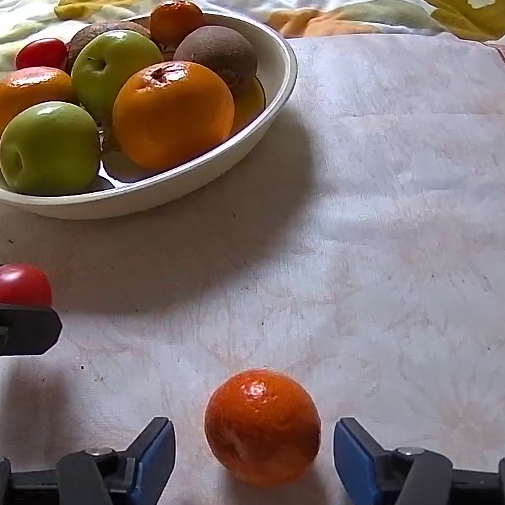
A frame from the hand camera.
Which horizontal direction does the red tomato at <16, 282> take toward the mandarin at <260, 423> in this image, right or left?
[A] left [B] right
B
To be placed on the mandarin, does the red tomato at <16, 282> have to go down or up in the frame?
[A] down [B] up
A
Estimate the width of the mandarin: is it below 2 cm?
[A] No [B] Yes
A
